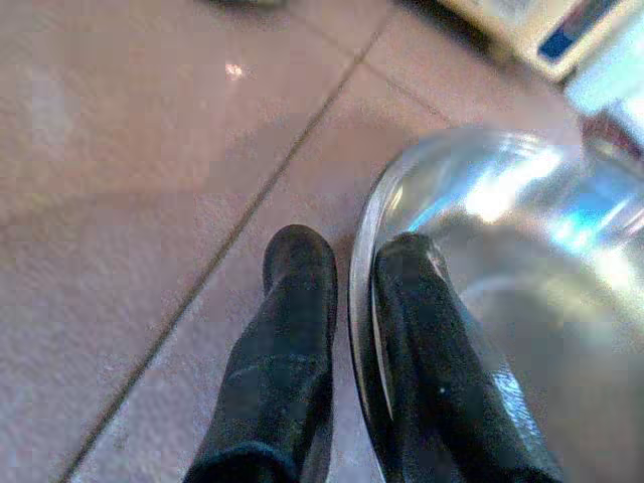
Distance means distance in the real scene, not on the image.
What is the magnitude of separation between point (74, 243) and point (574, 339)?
0.177 meters

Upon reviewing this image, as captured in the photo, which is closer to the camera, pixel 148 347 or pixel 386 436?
pixel 386 436

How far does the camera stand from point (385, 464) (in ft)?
0.227

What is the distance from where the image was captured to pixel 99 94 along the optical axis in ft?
0.448

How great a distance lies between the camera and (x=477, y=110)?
25.8cm

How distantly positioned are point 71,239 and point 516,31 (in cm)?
30.3

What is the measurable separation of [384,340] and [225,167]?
0.091m

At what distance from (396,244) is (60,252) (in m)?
0.086

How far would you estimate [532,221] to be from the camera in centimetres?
17.2

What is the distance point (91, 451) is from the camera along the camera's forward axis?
87mm

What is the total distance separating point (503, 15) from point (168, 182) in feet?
0.867

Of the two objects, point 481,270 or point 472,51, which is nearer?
point 481,270

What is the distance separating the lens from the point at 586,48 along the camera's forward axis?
10.85 inches

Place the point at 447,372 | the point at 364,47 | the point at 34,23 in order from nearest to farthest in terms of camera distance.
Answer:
1. the point at 447,372
2. the point at 34,23
3. the point at 364,47

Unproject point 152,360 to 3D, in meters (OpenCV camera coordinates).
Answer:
(-0.043, 0.029, 0.101)

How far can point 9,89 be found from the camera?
0.403 feet

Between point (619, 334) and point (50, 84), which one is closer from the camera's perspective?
point (50, 84)

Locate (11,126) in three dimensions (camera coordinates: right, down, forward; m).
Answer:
(-0.090, -0.034, 0.117)

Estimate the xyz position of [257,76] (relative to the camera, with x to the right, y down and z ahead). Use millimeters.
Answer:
(-29, -74, 178)

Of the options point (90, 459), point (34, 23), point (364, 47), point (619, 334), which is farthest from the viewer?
point (364, 47)

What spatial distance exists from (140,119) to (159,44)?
0.045 metres

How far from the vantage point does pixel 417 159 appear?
0.463 ft

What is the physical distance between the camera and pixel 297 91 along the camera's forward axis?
0.186 m
